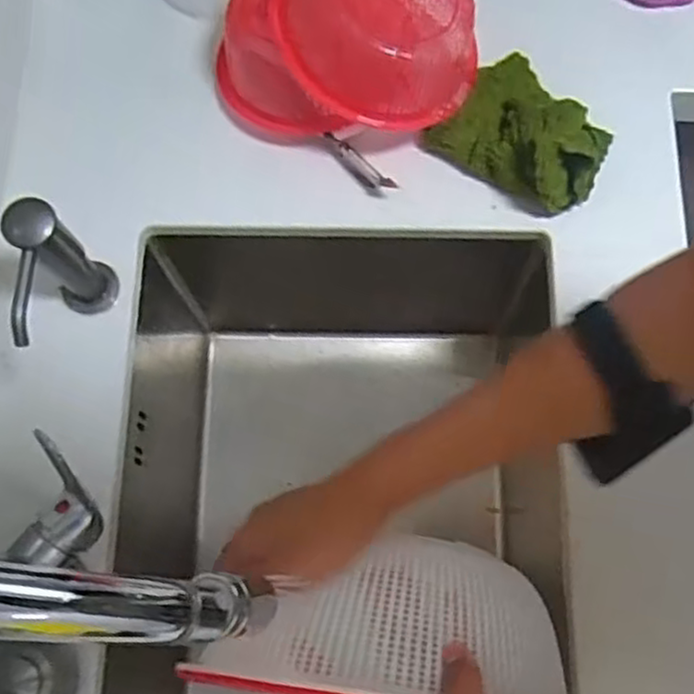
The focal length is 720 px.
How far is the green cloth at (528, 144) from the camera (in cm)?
60.5
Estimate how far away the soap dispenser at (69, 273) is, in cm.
53.6
